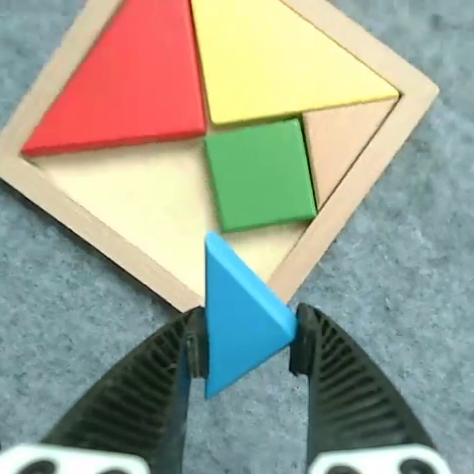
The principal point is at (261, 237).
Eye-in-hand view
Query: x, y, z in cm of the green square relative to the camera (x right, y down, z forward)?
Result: (-0.1, -2.2, 16.0)
